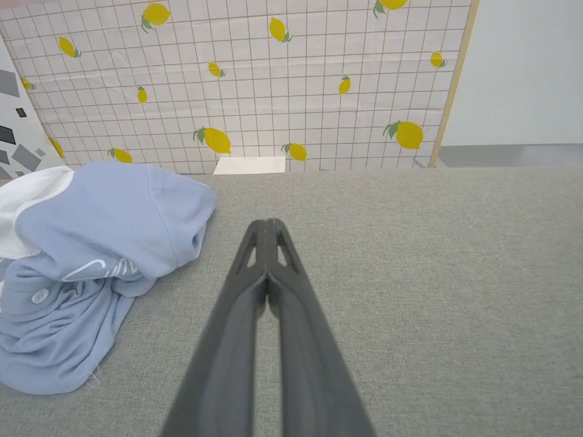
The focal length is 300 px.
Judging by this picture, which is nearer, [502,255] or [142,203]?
[142,203]

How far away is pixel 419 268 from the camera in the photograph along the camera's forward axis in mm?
284

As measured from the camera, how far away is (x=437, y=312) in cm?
24.8

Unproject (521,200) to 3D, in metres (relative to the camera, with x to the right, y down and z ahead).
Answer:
(0.269, -0.022, 0.371)

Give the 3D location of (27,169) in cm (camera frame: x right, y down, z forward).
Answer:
(-94.5, -17.5, 93.2)

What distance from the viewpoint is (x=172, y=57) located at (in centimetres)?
74.8

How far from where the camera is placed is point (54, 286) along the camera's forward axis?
0.670 feet

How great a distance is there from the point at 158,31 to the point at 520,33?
104.5 cm

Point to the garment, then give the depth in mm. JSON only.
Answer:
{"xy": [93, 260], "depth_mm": 202}

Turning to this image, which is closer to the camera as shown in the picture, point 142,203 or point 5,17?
point 142,203

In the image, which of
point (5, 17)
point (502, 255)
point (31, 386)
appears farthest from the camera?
point (5, 17)

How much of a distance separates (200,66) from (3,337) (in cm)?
76.6

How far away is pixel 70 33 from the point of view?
692 millimetres

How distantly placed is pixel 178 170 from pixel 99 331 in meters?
0.832

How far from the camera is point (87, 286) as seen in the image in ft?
0.727

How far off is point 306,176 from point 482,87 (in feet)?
2.949

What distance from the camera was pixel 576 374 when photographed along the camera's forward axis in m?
0.211

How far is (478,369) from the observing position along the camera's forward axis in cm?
21.5
